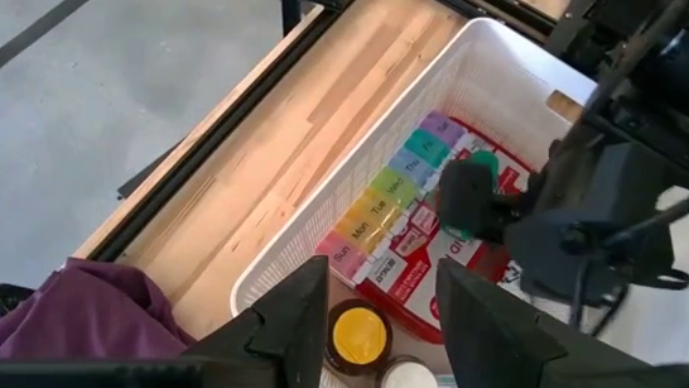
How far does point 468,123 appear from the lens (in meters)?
0.521

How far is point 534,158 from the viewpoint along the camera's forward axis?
49.8cm

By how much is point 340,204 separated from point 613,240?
23.8 cm

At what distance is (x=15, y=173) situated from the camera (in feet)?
4.438

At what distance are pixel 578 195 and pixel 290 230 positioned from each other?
19.9 centimetres

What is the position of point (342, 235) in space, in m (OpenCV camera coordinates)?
(-0.002, 0.043, 0.419)

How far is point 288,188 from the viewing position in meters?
0.552

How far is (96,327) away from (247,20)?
5.070ft

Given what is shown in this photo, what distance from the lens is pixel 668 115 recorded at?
0.692 ft

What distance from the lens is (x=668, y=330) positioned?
0.320 meters

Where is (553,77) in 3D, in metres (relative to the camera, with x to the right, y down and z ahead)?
(0.214, -0.119, 0.416)

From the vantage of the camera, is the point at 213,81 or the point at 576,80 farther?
the point at 213,81

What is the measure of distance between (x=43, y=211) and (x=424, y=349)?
53.73 inches

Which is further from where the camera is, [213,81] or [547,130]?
[213,81]

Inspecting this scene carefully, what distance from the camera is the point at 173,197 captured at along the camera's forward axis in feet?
1.747

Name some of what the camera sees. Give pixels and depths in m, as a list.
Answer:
- amber bottle [359, 338]: 0.358 m
- rainbow pill organizer [385, 195]: 0.442 m
- red first-aid pouch [418, 250]: 0.445 m

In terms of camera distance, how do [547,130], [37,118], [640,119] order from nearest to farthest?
[640,119] → [547,130] → [37,118]

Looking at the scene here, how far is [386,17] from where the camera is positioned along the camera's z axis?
68.0cm
